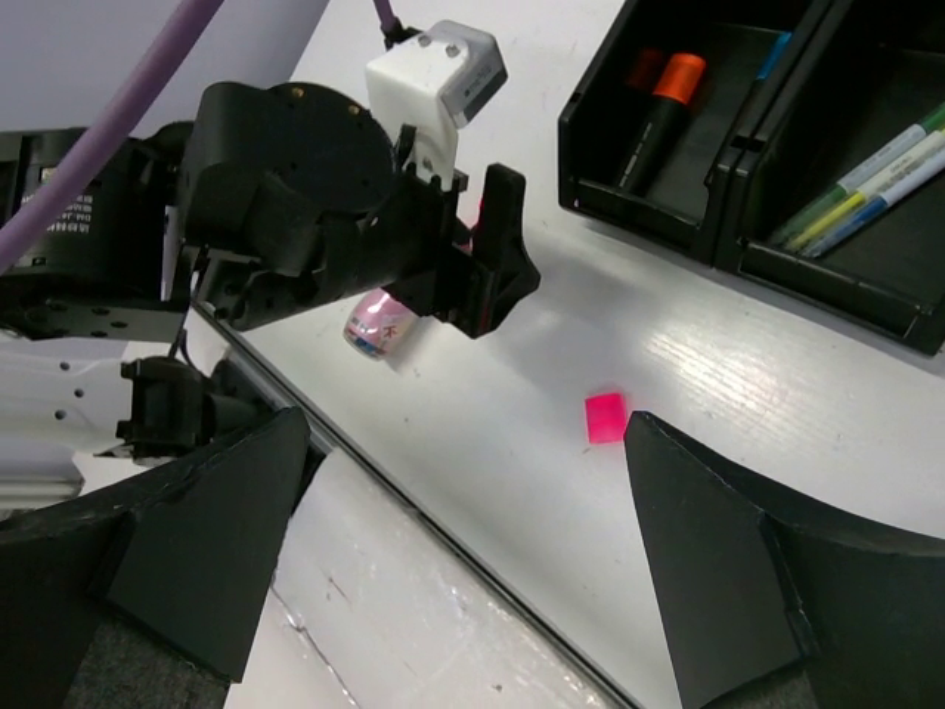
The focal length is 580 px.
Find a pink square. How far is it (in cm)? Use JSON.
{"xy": [604, 417], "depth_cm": 38.2}
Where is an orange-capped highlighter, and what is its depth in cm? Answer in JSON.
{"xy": [665, 96], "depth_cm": 39.7}
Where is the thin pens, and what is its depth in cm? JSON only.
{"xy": [871, 163], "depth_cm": 32.5}
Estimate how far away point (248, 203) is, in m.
0.213
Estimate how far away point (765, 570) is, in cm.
7.4
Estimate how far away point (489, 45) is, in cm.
27.1
